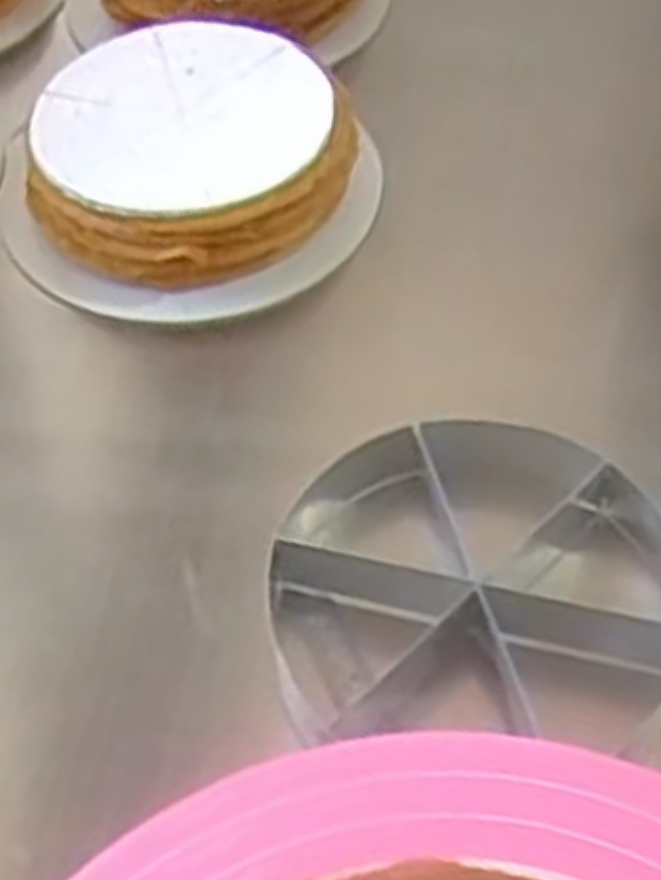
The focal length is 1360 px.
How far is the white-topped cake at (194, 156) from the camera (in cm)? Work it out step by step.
Edge pixels: (28, 154), (356, 154)
Physical size ≈ 18.2 cm
Apparent size = 356 − 28 = 328 px
Depth = focal length × physical size / apparent size = 1360 × 18.2 / 328 = 75.5 cm
